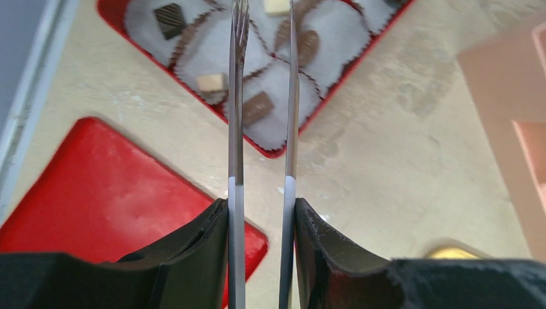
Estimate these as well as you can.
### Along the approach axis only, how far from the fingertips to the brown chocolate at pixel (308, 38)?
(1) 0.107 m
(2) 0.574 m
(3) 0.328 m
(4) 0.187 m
(4)

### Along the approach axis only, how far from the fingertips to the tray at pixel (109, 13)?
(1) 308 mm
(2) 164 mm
(2)

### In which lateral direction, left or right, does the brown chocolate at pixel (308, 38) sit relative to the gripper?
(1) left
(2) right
(2)

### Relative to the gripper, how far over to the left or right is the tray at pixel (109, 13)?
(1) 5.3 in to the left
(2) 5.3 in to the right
(1)

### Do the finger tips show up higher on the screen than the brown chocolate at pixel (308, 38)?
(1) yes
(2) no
(2)

